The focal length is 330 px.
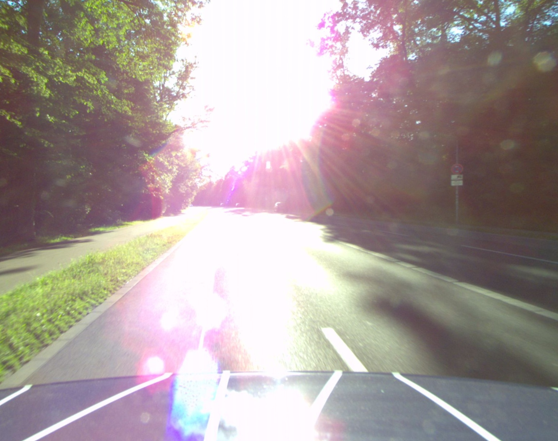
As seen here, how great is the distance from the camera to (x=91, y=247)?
40.2 ft

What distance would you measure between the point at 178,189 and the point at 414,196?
104 ft

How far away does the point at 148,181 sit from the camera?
2636 centimetres

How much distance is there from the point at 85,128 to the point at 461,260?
23.0 m

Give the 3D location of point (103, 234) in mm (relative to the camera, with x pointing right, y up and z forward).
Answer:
(-9738, -768, 17006)

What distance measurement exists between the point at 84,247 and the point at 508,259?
13.4 metres

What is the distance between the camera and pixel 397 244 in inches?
492

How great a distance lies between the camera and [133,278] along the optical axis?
720 centimetres

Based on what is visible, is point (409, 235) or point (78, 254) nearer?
point (78, 254)

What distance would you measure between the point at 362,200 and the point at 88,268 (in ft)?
117

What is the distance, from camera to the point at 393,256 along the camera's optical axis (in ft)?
33.8

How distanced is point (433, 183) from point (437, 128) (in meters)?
11.4

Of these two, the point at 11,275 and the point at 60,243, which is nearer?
the point at 11,275

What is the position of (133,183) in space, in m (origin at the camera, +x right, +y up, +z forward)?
(-12.60, 3.19, 26.67)

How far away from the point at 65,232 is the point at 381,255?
1436 cm

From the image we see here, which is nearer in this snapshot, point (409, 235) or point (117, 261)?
point (117, 261)

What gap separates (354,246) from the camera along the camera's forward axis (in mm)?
12156

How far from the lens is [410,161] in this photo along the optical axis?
30.3 meters

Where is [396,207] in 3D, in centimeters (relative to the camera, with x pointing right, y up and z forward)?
(1069, 128, 3346)

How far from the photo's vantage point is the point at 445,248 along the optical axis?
11582mm

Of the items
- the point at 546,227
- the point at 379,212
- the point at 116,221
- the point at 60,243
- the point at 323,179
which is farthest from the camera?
the point at 323,179

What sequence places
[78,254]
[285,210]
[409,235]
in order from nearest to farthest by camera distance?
[78,254]
[409,235]
[285,210]

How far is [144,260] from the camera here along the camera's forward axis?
30.0 feet
